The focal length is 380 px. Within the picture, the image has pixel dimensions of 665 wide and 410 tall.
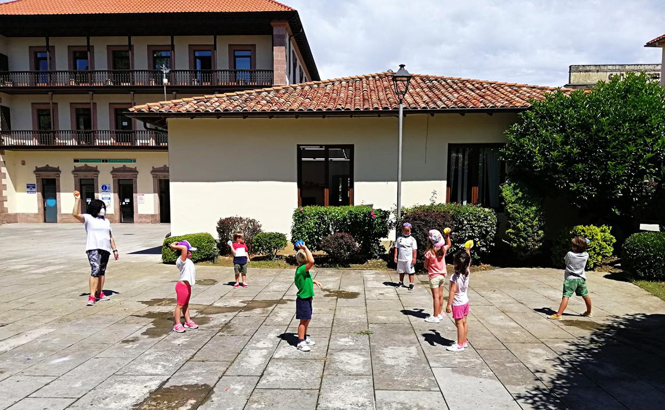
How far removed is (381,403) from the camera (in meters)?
3.62

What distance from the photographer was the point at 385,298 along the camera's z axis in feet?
24.1

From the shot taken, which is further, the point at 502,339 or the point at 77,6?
the point at 77,6

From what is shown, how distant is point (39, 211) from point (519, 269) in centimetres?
2890

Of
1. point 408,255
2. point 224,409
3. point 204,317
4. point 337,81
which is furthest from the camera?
point 337,81

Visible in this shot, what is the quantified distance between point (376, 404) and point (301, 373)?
1000 mm

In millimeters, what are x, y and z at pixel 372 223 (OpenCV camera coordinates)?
(1100, 509, 10461)

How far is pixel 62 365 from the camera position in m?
4.39

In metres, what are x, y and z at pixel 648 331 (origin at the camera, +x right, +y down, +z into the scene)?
(4.69, 1.89, 5.61)

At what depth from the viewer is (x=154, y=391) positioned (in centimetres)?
383

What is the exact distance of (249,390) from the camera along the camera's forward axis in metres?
3.85

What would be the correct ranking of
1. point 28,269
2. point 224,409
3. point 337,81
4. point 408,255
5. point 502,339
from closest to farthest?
point 224,409
point 502,339
point 408,255
point 28,269
point 337,81

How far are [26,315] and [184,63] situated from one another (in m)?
22.7

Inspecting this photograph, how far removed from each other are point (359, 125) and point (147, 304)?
25.2 ft

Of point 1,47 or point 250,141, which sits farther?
point 1,47

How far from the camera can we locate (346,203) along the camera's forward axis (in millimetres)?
12273

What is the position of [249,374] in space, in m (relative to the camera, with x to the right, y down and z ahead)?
(-0.92, 1.89, 4.21)

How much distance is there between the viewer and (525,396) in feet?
12.3

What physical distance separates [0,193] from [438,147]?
2773cm

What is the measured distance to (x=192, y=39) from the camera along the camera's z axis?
25.2m

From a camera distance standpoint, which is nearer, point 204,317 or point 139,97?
point 204,317

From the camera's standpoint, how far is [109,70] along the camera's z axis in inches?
966

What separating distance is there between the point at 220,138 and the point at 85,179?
60.6 ft
